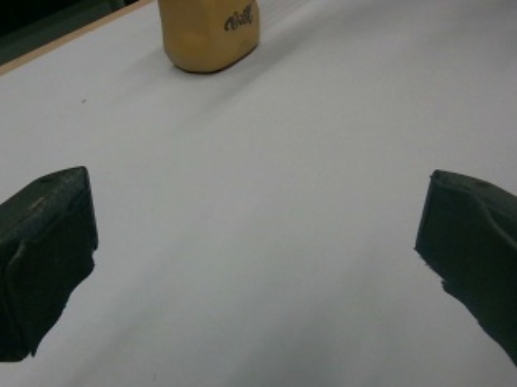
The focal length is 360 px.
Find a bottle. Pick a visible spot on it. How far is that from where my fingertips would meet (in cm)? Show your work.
Where the fingertips would meet: pixel (263, 205), depth ≈ 11.2 cm
Bottle: pixel (210, 27), depth ≈ 26.6 cm
Forward = object depth - fingertip depth = 26.6 - 11.2 = 15.4 cm
Right of the fingertips ≈ -2.5 cm
Down from the fingertips ≈ -13.0 cm
Distance = sqrt(forward^2 + right^2 + down^2) = sqrt(15.4^2 + (-2.5)^2 + (-13.0)^2) = 20.3 cm
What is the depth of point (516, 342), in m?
0.068
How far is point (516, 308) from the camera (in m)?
0.067
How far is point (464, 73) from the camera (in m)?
0.237
